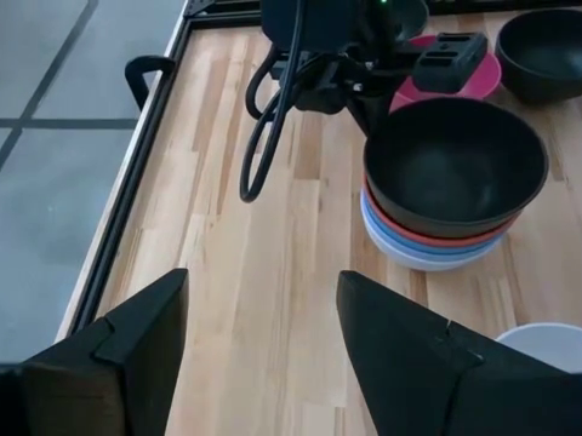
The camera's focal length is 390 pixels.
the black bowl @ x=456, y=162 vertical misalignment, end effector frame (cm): 2.9 down
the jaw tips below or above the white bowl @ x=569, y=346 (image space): above
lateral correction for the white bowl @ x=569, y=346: right
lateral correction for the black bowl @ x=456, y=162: right
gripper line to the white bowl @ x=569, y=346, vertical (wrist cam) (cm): 17.3 down
